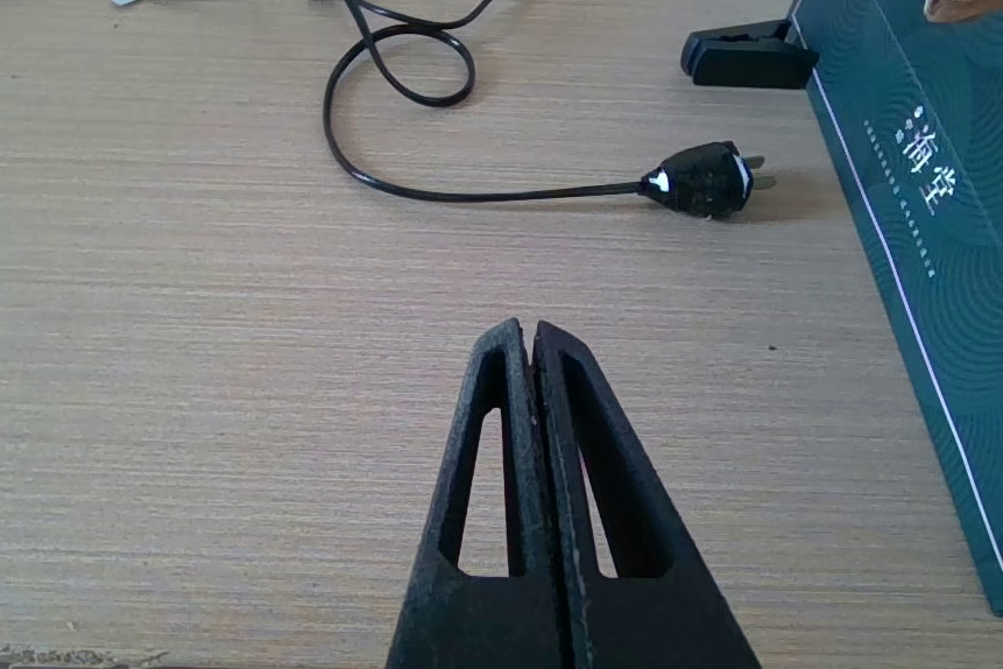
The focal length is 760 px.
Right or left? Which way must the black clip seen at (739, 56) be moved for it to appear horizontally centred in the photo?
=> Left
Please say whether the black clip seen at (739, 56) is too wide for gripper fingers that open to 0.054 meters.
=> No
